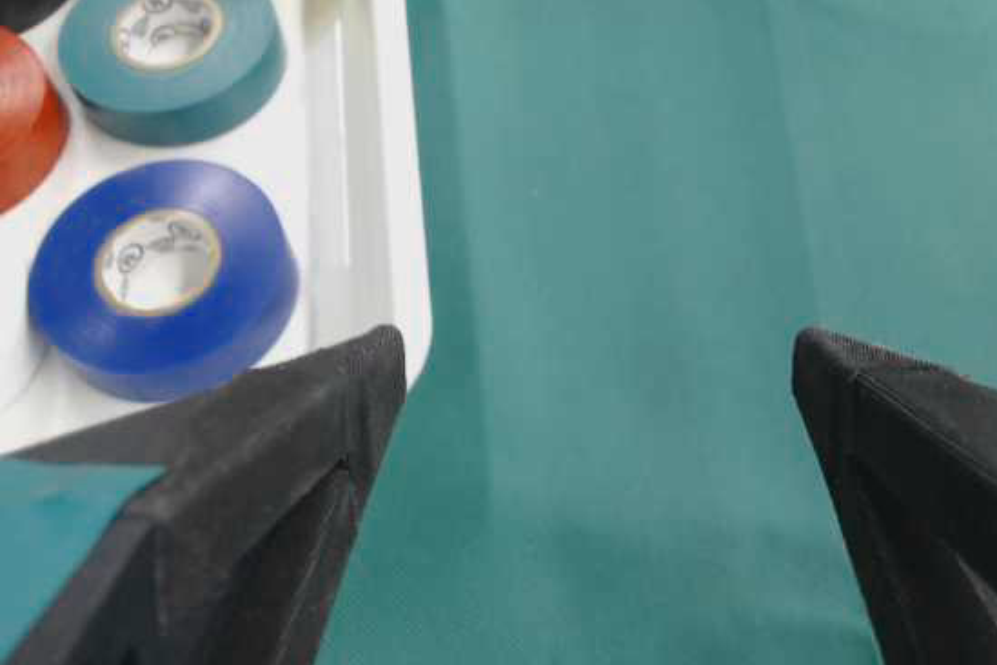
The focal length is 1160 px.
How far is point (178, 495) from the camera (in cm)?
10.0
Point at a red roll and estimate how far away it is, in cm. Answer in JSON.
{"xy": [33, 117], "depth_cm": 37.4}
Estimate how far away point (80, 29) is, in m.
0.39
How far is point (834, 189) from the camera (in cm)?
37.1
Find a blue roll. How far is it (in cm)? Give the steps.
Position in the image: (164, 284)
Opposite edges: (76, 366), (260, 190)
Apparent size = sqrt((260 - 76)**2 + (366 - 190)**2) = 255 px
Actual size ~ 7.4 cm
Distance = focal length * actual size / apparent size = 1160 * 7.4 / 255 = 33.7 cm
